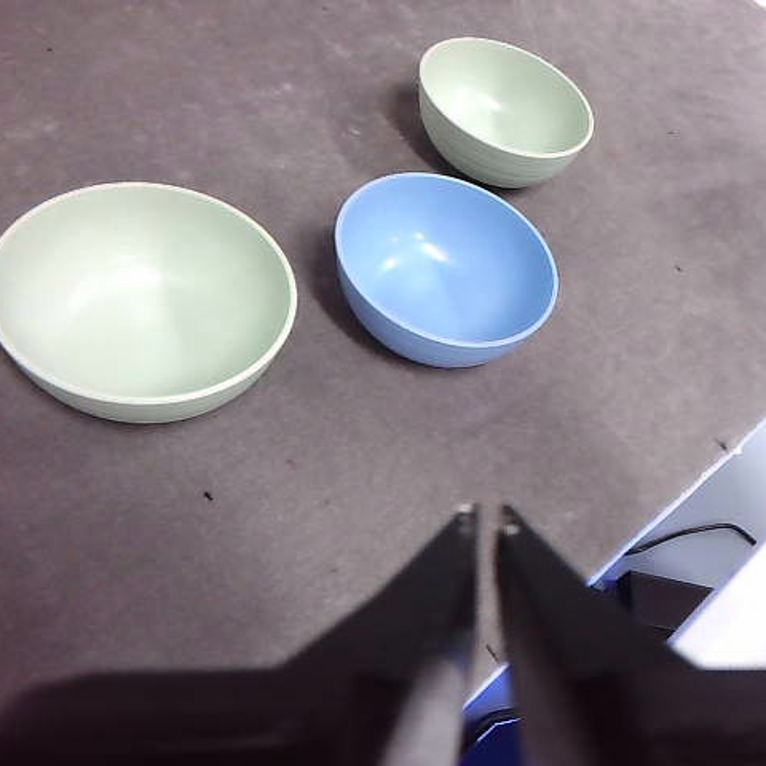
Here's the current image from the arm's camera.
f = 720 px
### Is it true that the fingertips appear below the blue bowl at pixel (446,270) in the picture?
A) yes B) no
A

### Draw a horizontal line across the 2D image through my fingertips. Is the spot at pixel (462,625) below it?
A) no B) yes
B

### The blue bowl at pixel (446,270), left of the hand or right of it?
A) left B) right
A

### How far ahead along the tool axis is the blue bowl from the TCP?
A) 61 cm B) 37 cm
B

